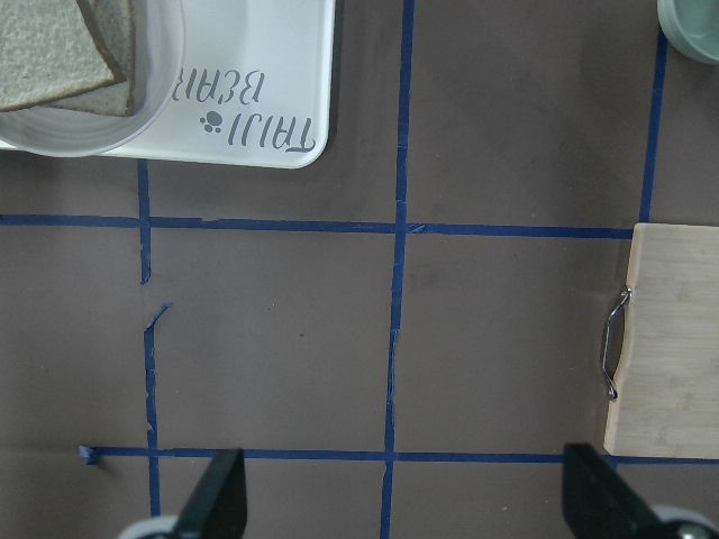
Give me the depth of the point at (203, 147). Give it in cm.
48 centimeters
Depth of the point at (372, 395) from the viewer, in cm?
53 centimeters
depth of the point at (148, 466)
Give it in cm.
54 centimeters
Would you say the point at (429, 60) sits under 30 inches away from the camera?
yes
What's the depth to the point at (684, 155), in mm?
494 millimeters
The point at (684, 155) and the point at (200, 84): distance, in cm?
46 centimeters
